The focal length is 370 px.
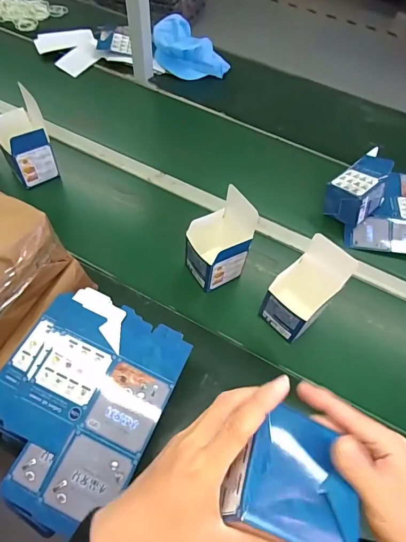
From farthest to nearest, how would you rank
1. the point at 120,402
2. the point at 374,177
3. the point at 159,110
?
the point at 159,110 > the point at 374,177 > the point at 120,402

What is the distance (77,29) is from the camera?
41.11 inches

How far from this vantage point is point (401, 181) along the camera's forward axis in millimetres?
832

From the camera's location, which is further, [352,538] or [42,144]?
[42,144]

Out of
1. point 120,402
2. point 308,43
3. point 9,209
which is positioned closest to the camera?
point 120,402

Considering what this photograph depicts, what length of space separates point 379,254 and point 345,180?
167mm

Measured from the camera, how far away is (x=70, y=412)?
1.395 ft

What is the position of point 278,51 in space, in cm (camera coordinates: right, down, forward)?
(49.7, -145.2, 243.2)

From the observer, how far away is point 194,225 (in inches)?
25.20

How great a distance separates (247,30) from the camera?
237.6cm

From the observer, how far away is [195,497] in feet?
0.767

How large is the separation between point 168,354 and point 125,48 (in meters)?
0.886

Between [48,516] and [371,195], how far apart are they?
721 mm

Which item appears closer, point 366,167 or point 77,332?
point 77,332

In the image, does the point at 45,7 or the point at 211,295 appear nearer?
the point at 211,295

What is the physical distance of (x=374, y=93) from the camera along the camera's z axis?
7.998ft

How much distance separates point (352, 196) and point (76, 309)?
0.550 m

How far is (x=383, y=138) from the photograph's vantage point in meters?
0.909

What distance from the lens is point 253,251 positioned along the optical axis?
74.5 centimetres

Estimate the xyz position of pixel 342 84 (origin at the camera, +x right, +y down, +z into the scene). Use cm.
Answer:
(93.5, -125.0, 245.8)

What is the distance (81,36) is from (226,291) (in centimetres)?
84.9

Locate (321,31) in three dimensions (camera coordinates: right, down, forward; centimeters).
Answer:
(73.7, -148.5, 227.5)

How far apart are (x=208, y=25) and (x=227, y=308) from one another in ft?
7.658
